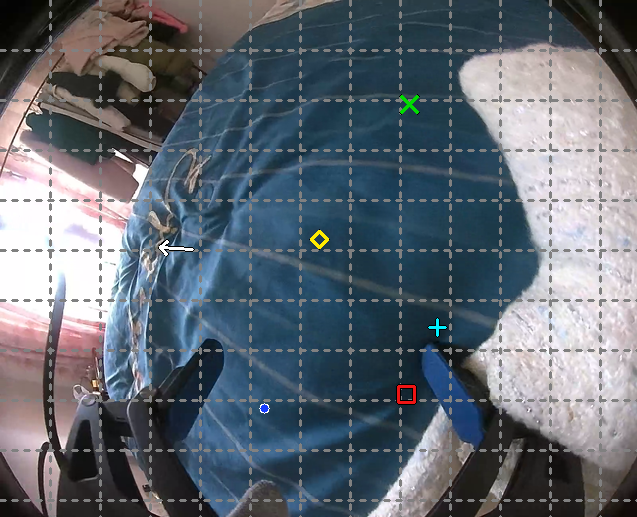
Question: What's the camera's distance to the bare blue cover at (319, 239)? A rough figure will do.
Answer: 13 cm.

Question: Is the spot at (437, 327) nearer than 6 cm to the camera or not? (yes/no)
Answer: No.

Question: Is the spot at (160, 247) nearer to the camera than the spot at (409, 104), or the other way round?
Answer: The spot at (409, 104).

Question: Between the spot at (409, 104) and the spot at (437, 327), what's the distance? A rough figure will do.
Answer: Just about 12 cm.

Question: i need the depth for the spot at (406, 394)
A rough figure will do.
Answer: Approximately 10 cm.

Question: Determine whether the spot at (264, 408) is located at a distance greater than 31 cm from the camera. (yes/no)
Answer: No.

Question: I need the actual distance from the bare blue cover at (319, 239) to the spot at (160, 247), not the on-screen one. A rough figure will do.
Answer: Approximately 22 cm.

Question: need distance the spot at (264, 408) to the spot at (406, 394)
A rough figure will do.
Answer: Just about 8 cm.

